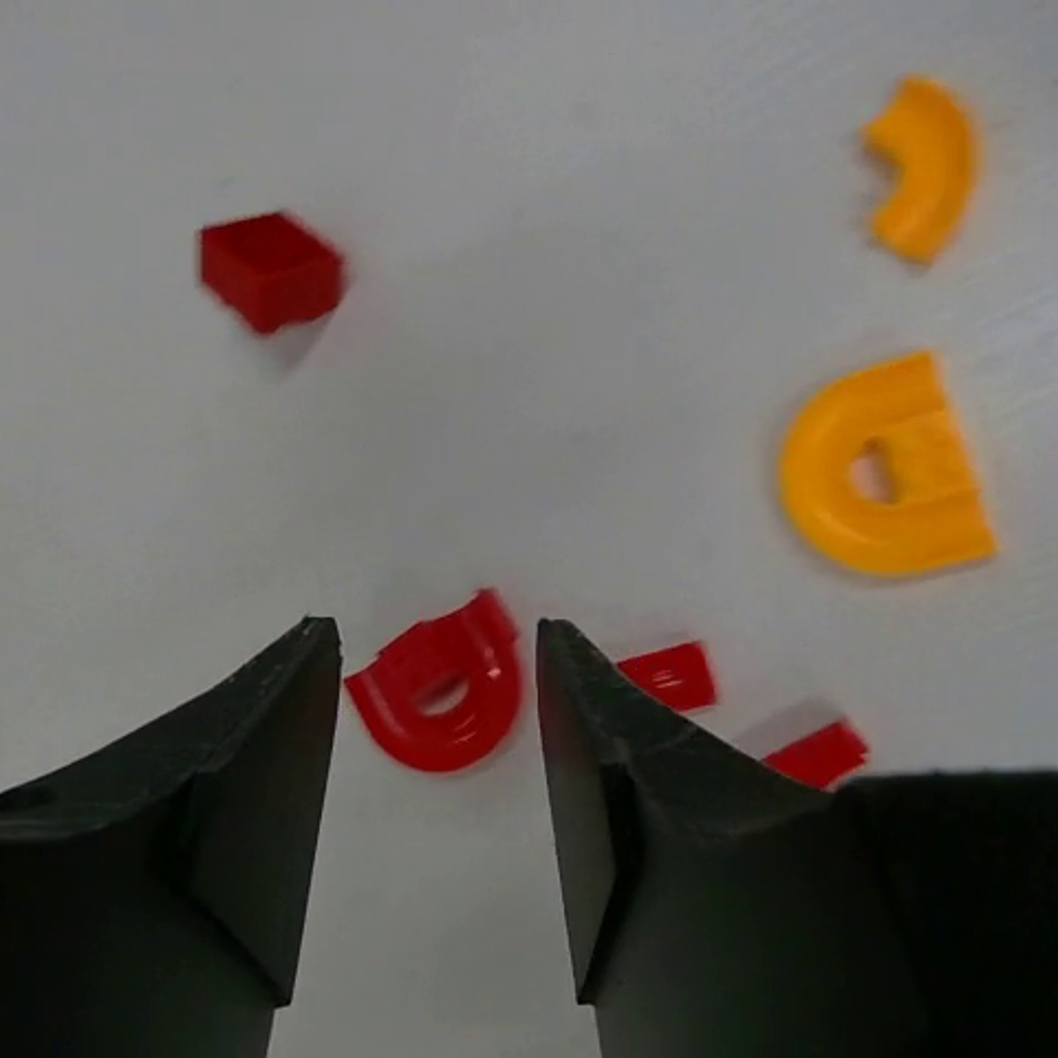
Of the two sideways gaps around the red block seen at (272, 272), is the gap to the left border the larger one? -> no
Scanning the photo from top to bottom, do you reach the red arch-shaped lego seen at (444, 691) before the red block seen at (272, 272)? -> no
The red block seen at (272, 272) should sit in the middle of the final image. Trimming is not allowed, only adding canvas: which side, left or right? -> left
